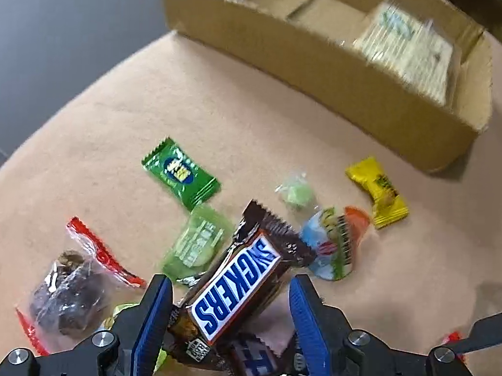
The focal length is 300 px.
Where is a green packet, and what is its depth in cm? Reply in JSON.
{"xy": [168, 161], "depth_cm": 18.1}
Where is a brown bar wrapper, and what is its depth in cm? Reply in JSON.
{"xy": [240, 284], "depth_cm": 12.3}
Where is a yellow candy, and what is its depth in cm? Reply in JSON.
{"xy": [367, 172], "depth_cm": 17.8}
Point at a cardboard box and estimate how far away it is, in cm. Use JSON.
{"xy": [283, 2], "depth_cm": 24.0}
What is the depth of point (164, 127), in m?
0.20
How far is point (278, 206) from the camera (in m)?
0.18
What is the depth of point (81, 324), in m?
0.13
